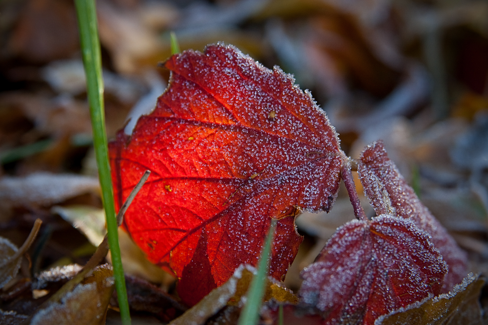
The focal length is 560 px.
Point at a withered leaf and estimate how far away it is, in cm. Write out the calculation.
Location: (407, 206)
Edges: (362, 152), (464, 275)
Size in pixels = √((464 − 362)² + (275 − 152)²) = 160 px
True size ≈ 3.7 cm
Depth = focal length × true size ÷ size in pixels = 560 × 3.7 ÷ 160 = 12.9 cm
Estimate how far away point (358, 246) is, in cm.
11.4
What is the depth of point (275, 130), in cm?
12.3
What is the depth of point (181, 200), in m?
0.127
